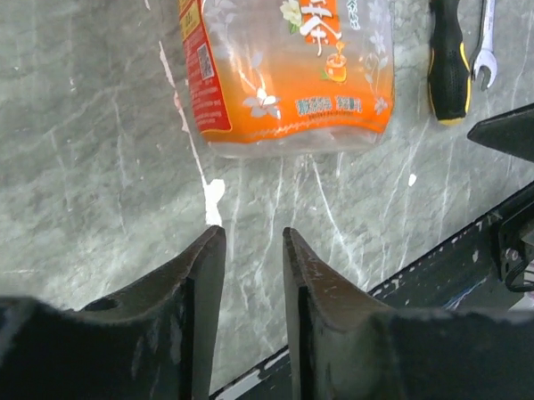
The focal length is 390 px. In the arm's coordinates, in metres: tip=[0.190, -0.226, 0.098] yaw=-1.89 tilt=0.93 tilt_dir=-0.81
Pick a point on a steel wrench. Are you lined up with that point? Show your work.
Steel wrench: pixel (483, 59)
Where the gripper would land if it went straight down: (178, 204)
Gap right in the image ≈ 0.274 m
Gap up in the image ≈ 0.115 m
Image right, in the arm's axes = (cos(yaw), sin(yaw)) = (cos(-1.89), sin(-1.89)) = (-0.314, -0.949)
Image up, in the arm's axes = (-sin(yaw), cos(yaw)) = (0.949, -0.314)
Move = gap right × image right + gap up × image up = 0.274 × (-0.314, -0.949) + 0.115 × (0.949, -0.314) = (0.023, -0.296) m
Goal = tip + move = (0.190, -0.226) + (0.023, -0.296) = (0.213, -0.522) m
Length of the move = √(0.023² + (-0.296)²) = 0.297 m
Lined up (within 0.02 m)? 0.297 ≥ 0.02, so no
